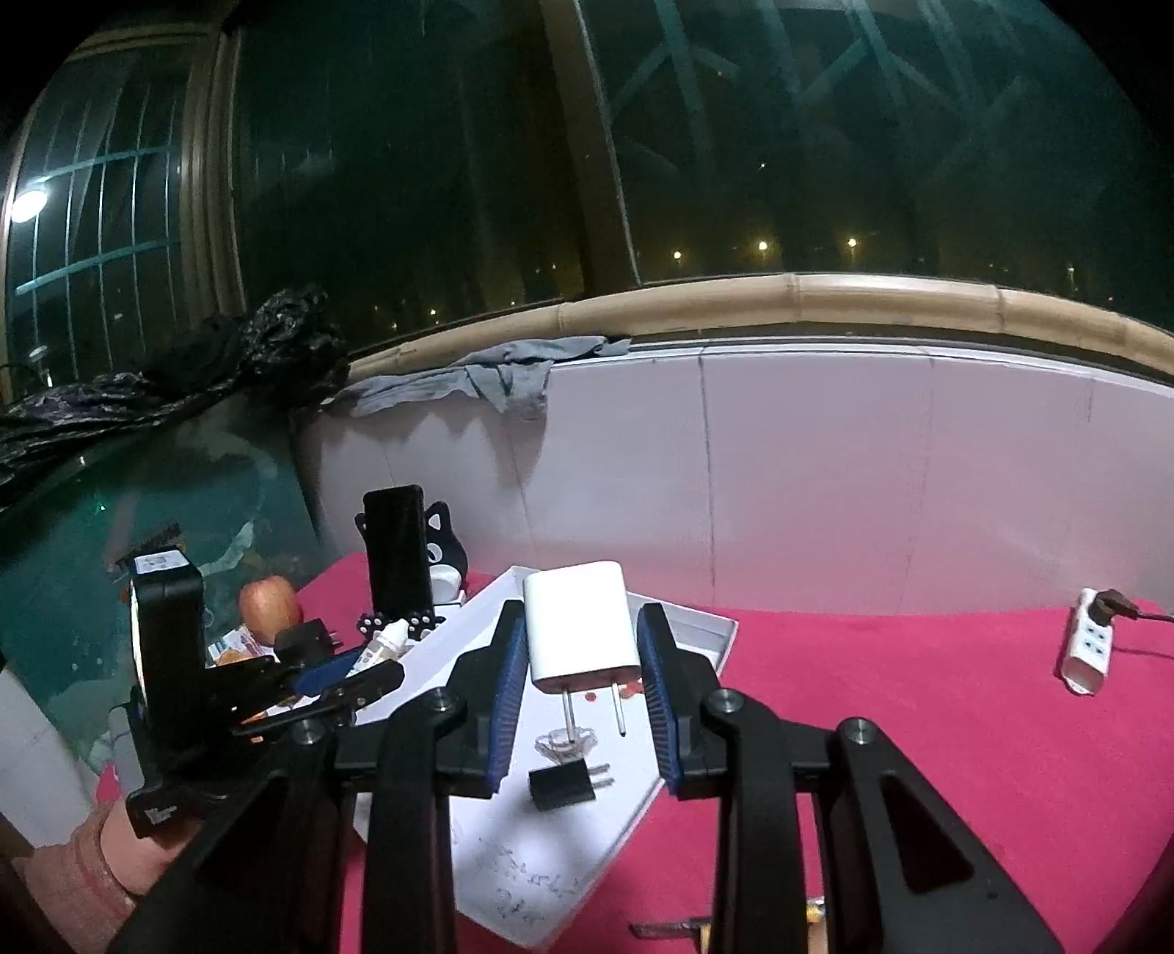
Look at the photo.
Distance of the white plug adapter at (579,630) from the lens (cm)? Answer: The depth is 10.5 centimetres.
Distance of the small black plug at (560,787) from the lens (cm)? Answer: The depth is 26.2 centimetres.
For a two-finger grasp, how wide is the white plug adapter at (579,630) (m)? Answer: Around 0.026 metres across.
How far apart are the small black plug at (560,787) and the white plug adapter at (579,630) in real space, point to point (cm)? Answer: Roughly 22.9 centimetres.
